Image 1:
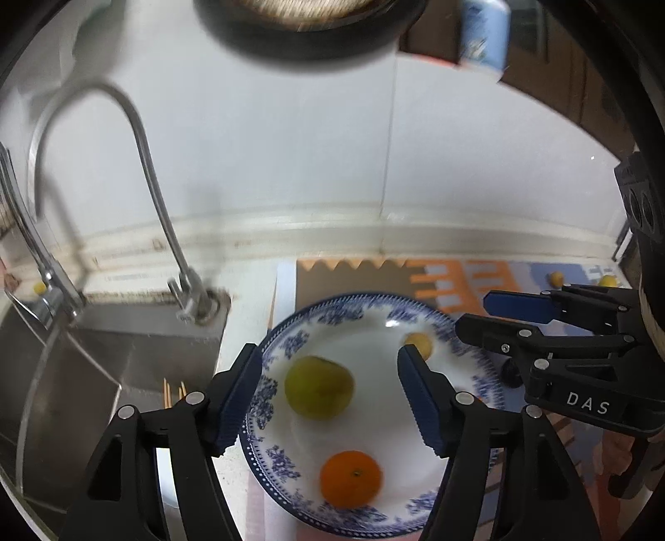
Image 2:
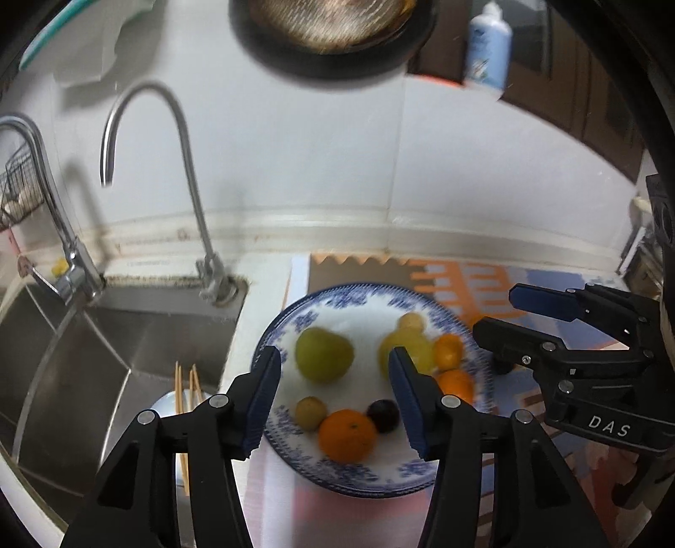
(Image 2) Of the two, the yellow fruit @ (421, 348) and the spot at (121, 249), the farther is the spot at (121, 249).
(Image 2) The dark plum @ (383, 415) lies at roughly 17.5 cm from the camera.
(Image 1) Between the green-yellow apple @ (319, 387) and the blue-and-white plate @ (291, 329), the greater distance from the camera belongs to the blue-and-white plate.
